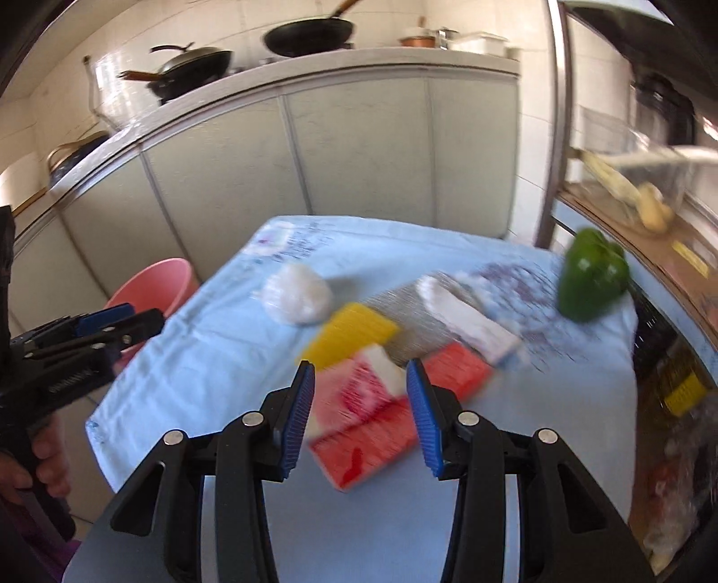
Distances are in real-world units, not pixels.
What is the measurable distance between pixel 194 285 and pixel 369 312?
0.289 meters

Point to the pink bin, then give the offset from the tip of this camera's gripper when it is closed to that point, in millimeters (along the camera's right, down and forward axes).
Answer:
(152, 282), offset (-399, -62, 292)

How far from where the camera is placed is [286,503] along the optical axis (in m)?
0.148

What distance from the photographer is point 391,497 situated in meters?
0.147

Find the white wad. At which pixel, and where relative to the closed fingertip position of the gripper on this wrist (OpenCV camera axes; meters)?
(295, 294), offset (-0.058, -0.038, 0.113)

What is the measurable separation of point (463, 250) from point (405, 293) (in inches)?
3.90

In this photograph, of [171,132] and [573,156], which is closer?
[573,156]

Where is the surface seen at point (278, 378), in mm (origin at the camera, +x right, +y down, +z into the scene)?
(-72, 73, 229)

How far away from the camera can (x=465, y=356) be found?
0.632 feet

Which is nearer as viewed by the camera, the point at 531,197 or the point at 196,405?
the point at 196,405

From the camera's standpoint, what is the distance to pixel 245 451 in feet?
0.200

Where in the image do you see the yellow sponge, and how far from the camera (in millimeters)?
(350, 332), 227 millimeters

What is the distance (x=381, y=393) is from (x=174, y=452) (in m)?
0.130

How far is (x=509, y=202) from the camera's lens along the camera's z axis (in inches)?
36.90

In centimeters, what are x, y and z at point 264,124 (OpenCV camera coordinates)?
(-23.4, -42.2, 55.8)

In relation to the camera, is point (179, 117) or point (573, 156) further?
point (179, 117)

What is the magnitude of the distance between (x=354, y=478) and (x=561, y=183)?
0.487 metres

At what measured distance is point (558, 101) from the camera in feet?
0.842

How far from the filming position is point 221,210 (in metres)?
0.662

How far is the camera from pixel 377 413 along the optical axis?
16.9cm
